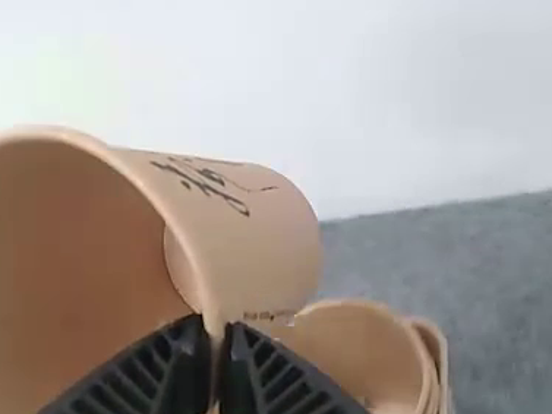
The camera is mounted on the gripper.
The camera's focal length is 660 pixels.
When the spot at pixel (15, 316) and the spot at pixel (258, 27) are compared by camera distance, the farther is the spot at pixel (258, 27).
When the spot at pixel (164, 384) and the spot at pixel (363, 40) are compared by camera distance, the farther is the spot at pixel (363, 40).
When the spot at pixel (377, 149) and the spot at pixel (147, 13) are compared by camera distance, the farther is the spot at pixel (377, 149).
The distance from the camera to the spot at pixel (154, 73) is 48 centimetres.
A string stretched from the spot at pixel (147, 13) to the spot at pixel (363, 40) would measure 15 centimetres.
